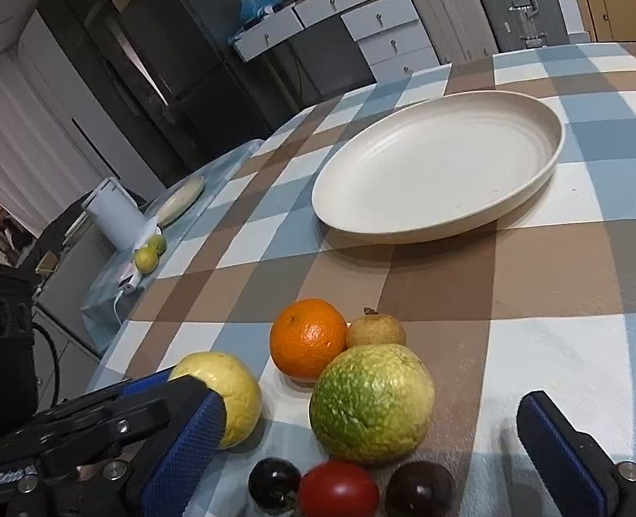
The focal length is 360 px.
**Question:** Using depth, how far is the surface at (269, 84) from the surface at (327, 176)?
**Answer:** 215.3 cm

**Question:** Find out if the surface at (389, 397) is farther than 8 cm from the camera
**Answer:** yes

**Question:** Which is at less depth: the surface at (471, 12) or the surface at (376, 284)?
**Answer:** the surface at (376, 284)

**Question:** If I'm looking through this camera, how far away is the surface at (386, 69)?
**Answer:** 169.0 cm

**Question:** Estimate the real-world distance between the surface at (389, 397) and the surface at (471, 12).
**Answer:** 180.6 cm

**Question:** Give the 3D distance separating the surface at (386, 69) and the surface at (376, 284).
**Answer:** 181.6 cm

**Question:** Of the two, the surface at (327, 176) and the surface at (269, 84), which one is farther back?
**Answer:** the surface at (269, 84)

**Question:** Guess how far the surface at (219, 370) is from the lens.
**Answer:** 15.6 cm

